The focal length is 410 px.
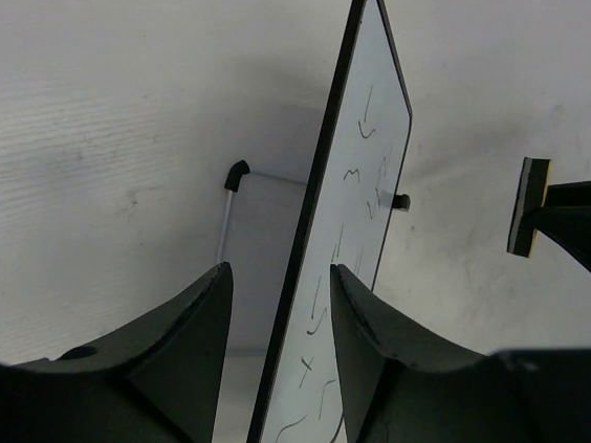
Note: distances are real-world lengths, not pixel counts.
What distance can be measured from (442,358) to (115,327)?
0.895 feet

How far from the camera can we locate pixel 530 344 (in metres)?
0.561

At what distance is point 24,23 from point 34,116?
0.055 meters

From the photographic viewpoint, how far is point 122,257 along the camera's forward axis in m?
0.287

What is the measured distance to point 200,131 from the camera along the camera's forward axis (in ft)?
1.006

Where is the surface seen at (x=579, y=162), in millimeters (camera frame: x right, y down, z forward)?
(402, -83, 577)

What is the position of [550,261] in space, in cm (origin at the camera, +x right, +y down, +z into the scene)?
(35.3, 5.5, 56.4)

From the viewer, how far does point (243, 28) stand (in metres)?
0.315

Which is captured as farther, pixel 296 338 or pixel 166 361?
pixel 296 338

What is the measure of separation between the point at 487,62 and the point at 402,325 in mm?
460

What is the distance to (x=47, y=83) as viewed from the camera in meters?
0.256

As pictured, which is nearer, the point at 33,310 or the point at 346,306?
the point at 346,306

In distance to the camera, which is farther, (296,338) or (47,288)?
(47,288)

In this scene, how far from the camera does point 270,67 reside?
1.080ft

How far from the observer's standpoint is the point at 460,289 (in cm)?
47.2

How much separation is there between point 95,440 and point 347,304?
65mm

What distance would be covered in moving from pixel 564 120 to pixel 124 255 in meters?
0.567

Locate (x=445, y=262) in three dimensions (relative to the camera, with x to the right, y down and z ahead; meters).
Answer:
(0.167, 0.045, 0.456)

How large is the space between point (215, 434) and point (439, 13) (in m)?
0.446

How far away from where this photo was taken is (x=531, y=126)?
510 mm

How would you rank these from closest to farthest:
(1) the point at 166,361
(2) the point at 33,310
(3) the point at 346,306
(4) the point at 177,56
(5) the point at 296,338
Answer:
(1) the point at 166,361 → (3) the point at 346,306 → (5) the point at 296,338 → (2) the point at 33,310 → (4) the point at 177,56

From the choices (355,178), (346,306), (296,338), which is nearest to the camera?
(346,306)

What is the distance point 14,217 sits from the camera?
25.3cm
